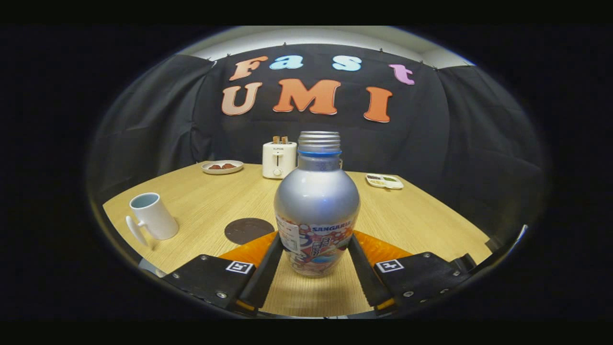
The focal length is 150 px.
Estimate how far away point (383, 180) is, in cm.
65.3
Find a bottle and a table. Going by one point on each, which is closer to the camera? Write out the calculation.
Bottle: at (316, 206), depth ≈ 9.7 cm
Table: at (421, 215), depth ≈ 35.4 cm
Comparison: 9.7 < 35.4
Closer to the camera: bottle
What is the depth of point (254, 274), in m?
0.070
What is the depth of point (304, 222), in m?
0.100
